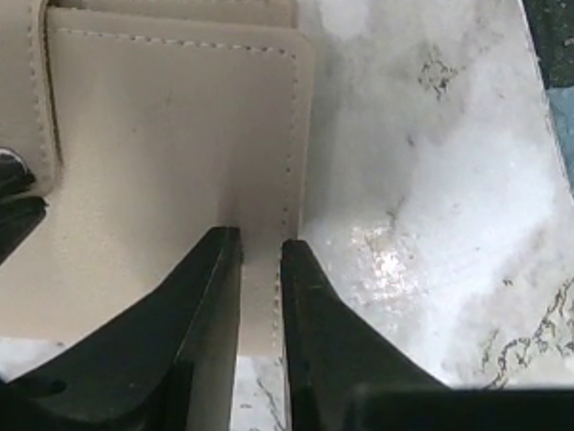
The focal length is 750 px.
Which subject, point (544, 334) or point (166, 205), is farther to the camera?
point (544, 334)

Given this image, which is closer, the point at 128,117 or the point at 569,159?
the point at 128,117

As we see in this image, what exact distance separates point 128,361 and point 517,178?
0.10 meters

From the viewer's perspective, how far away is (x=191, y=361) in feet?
0.28

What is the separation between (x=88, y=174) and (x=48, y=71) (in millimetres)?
21

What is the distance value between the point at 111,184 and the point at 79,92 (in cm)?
1.9

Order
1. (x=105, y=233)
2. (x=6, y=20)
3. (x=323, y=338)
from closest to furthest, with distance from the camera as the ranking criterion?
1. (x=323, y=338)
2. (x=6, y=20)
3. (x=105, y=233)

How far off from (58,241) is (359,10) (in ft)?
0.25

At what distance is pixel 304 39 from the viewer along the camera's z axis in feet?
0.45

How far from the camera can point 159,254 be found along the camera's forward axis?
0.503 feet

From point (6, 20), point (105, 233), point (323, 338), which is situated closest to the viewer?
point (323, 338)

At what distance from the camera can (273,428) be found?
18.8 cm

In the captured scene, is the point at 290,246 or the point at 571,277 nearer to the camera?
the point at 290,246

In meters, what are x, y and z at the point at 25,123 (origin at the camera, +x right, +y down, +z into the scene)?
(-0.049, -0.017, 0.139)

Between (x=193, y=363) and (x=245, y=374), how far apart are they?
0.10 metres

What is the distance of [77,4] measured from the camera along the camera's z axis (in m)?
0.14

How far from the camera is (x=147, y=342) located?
9.1 centimetres

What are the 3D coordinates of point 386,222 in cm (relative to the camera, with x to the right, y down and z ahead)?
(2.1, 0.1, 15.9)

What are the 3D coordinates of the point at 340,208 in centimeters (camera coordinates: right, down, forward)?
(1.1, -0.2, 15.9)

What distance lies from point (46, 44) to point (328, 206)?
0.214 ft

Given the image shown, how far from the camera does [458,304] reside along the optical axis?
16.7cm

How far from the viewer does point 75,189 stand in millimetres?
147

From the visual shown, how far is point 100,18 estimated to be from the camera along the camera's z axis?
5.24 inches
